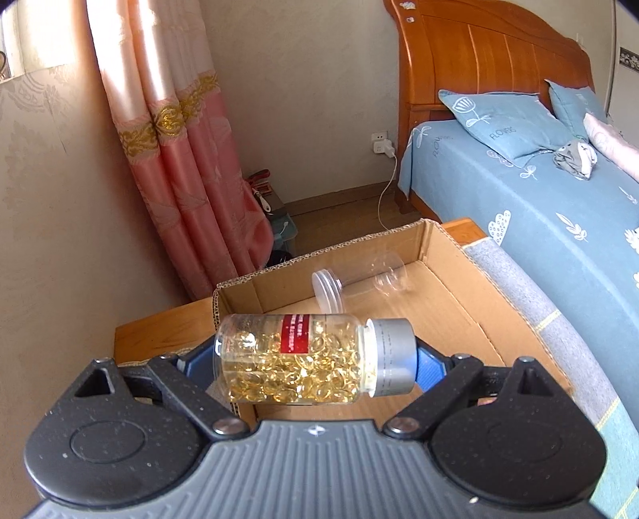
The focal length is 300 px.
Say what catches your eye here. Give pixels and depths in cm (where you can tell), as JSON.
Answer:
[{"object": "clear empty jar", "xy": [360, 286]}, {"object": "open cardboard box", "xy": [443, 256], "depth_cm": 31.8}]

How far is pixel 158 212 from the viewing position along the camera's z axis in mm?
483

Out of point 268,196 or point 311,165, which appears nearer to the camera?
point 268,196

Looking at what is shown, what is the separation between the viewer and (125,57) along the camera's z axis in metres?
0.286

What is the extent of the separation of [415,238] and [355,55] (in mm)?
1040

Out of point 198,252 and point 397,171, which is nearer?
point 198,252

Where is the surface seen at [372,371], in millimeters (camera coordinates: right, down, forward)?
(24, 44, 119)

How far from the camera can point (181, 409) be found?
0.066 m

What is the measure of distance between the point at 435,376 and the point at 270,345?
0.069 meters

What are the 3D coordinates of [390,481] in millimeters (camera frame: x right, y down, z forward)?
(13, 38, 42)

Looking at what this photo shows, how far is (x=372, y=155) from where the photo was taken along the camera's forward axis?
1.319m

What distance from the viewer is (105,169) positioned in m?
0.388

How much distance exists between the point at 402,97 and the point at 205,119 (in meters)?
0.829

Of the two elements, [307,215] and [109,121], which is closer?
[109,121]

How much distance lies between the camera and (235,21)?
0.761 m

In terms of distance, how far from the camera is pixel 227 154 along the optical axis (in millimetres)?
808

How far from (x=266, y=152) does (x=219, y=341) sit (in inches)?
46.19

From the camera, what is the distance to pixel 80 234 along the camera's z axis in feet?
0.968
